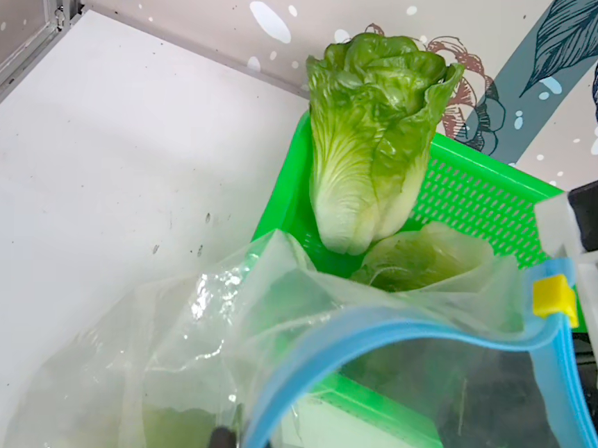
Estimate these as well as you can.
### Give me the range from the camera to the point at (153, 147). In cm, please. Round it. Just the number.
47

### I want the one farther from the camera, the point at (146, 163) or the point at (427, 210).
point at (427, 210)

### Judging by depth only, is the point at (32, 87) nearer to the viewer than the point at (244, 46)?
Yes

